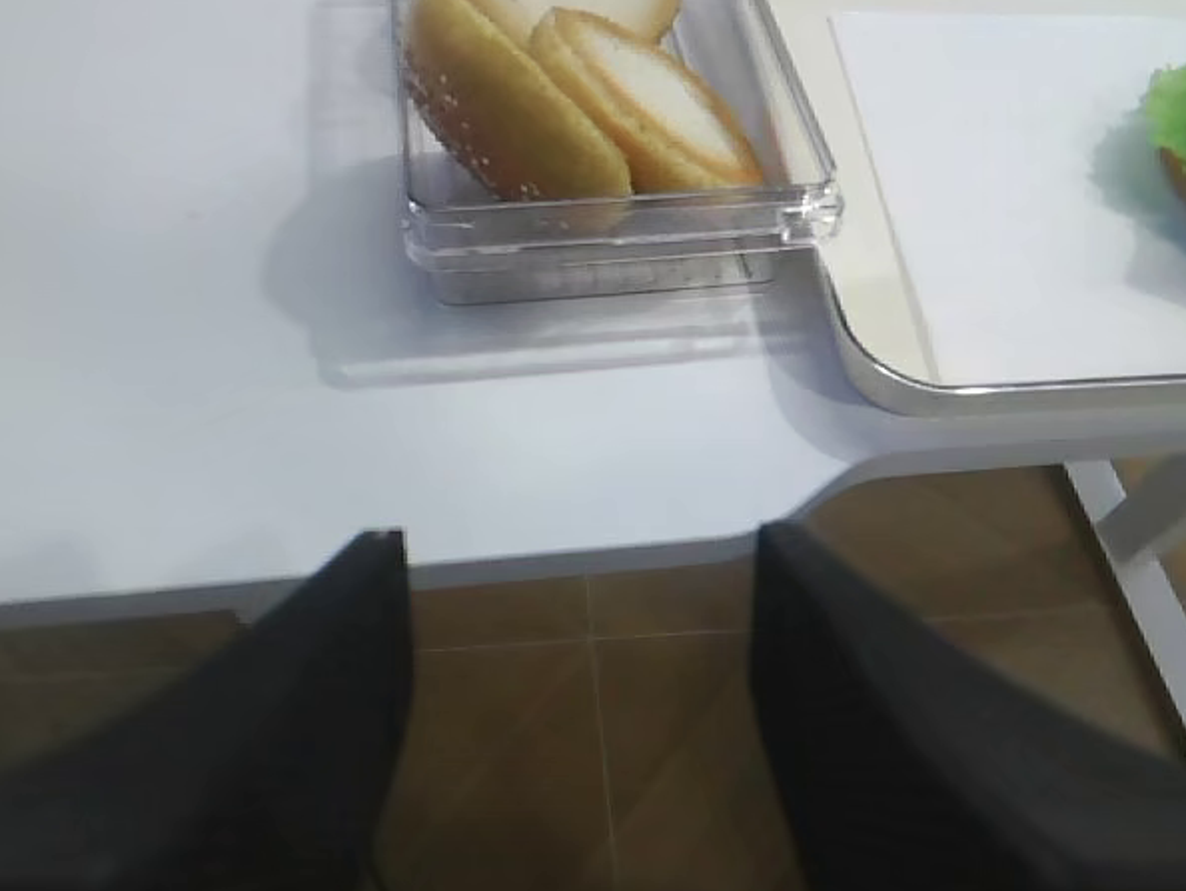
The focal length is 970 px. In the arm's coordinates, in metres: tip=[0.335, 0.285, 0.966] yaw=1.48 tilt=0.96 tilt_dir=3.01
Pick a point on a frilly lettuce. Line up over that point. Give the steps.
Frilly lettuce: pixel (1177, 104)
Where the gripper would land: (545, 845)
Gap right in the image ≈ 0.238 m
Gap up in the image ≈ 0.255 m
Image right, in the arm's axes = (cos(yaw), sin(yaw)) = (cos(1.48), sin(1.48)) = (0.091, 0.996)
Image up, in the arm's axes = (-sin(yaw), cos(yaw)) = (-0.996, 0.091)
Move = gap right · image right + gap up · image up = 0.238 · (0.091, 0.996) + 0.255 · (-0.996, 0.091) = (-0.232, 0.260) m
Goal = tip + move = (0.335, 0.285) + (-0.232, 0.260) = (0.103, 0.545) m
Length of the move = √((-0.232)² + 0.260²) = 0.348 m
Lined up before moving (within 0.02 m)? 0.348 ≥ 0.02, so no
